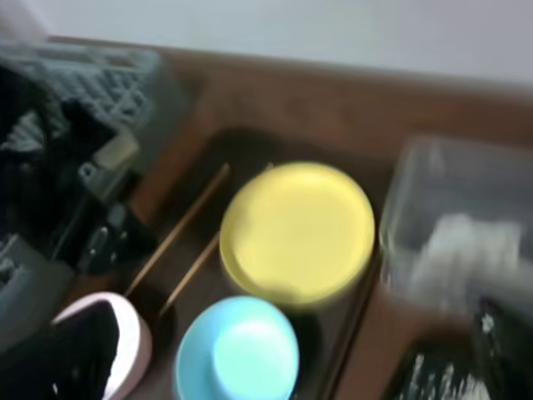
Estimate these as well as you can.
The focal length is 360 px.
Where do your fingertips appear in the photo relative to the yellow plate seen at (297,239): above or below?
Below.

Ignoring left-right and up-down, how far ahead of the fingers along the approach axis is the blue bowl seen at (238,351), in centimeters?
Roughly 20.7 cm.

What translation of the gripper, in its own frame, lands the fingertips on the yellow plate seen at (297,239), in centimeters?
Right: 0.9 cm; down: 15.6 cm; forward: 30.6 cm.

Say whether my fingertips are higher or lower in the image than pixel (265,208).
Lower.

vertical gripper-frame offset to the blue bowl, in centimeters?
Down: 23.4 cm.

